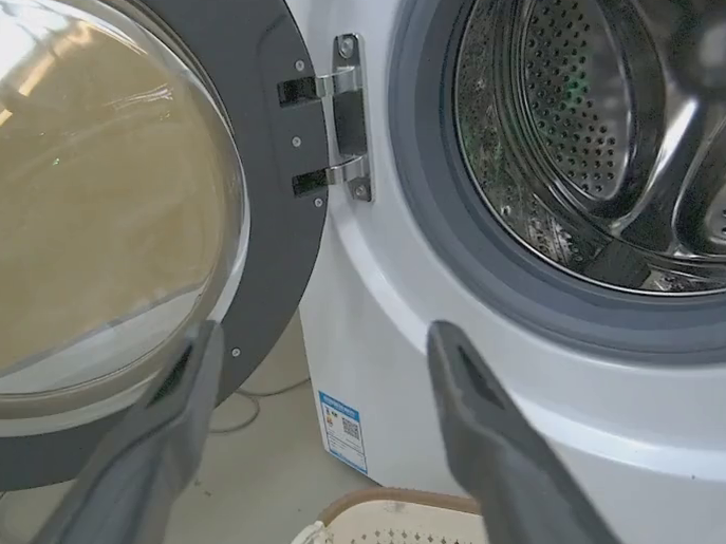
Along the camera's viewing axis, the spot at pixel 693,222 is 67.9 centimetres out.
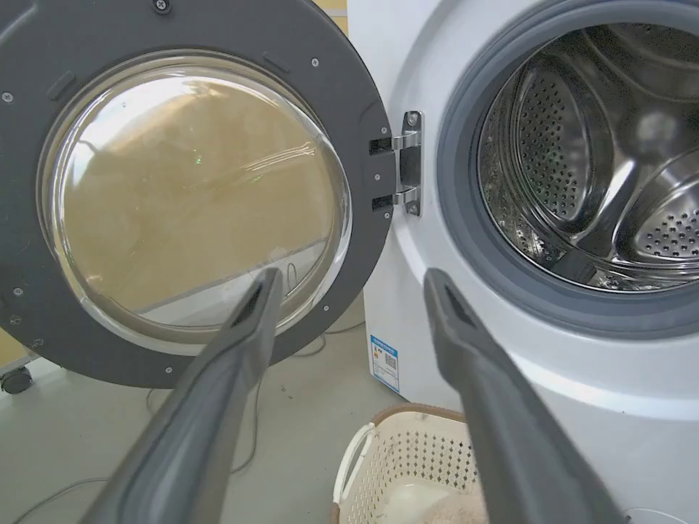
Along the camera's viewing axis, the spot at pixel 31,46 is 26.4 centimetres out.
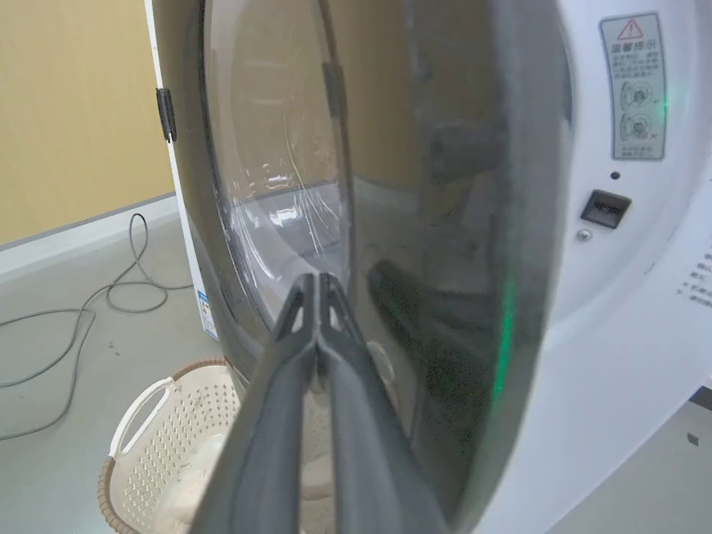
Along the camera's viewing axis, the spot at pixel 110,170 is 92.9 centimetres out.
